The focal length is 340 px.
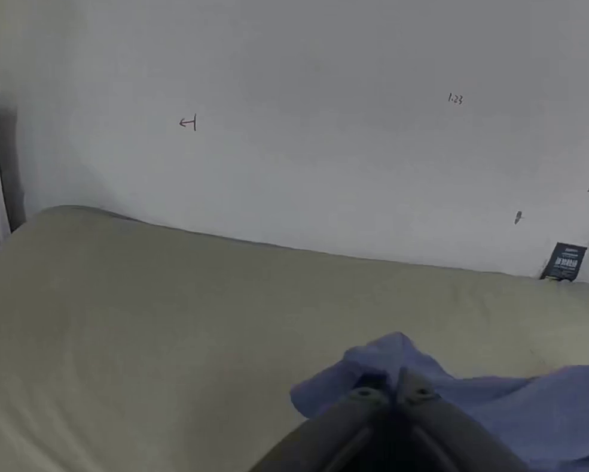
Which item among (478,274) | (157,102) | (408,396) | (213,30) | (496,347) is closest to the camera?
(408,396)

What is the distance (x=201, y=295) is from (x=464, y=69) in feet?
2.649

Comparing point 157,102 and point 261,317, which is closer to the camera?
point 261,317

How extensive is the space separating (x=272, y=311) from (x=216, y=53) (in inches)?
23.59

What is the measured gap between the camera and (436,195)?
872 millimetres

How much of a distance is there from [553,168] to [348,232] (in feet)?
2.191

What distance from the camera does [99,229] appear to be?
32.27 inches

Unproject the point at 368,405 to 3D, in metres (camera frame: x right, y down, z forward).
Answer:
(0.018, 0.048, 0.086)

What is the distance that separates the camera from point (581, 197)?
32.96 inches

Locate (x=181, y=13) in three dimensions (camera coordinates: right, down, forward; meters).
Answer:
(-0.310, -0.518, 0.696)

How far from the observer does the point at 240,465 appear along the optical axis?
0.388 m

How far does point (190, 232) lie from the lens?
0.904 meters

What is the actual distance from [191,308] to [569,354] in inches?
34.03

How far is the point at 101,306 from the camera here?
23.43 inches

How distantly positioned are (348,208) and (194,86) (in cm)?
51.2

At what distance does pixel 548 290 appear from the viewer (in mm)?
859

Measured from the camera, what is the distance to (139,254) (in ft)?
2.522

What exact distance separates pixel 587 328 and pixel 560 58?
31.42 inches

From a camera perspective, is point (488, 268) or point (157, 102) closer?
point (157, 102)

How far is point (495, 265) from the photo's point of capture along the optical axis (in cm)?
97.6

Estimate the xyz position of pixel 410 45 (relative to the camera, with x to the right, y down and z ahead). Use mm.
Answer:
(250, -460, 694)

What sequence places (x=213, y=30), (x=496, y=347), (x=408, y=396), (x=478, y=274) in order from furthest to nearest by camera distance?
1. (x=478, y=274)
2. (x=213, y=30)
3. (x=496, y=347)
4. (x=408, y=396)
